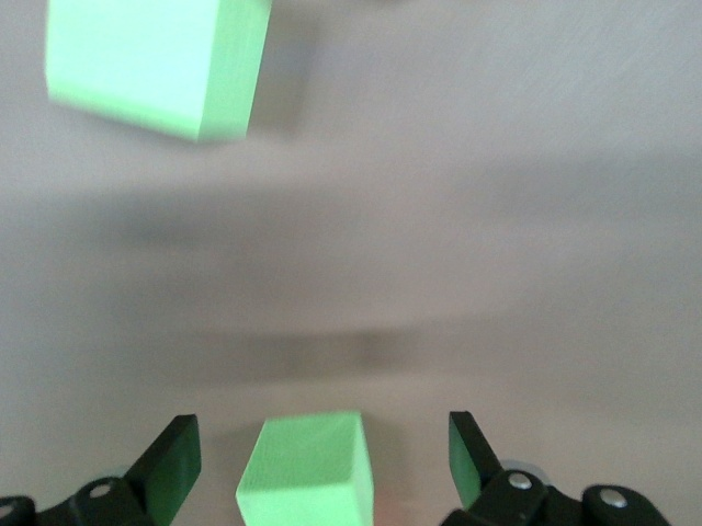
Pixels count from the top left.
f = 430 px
How far forward, along the gripper's axis, is the green block at pixel x=308, y=477 from the tips of the jaws in cm? -> 4.9 centimeters
In the wrist cam, what up/down offset separates the end effector's pointing axis from the green block at pixel x=308, y=477 in cm? -> down by 5.7 centimeters
Relative to the gripper, how far over to the left or right is the green block at pixel x=308, y=477 in cm? -> left by 1.2 centimeters
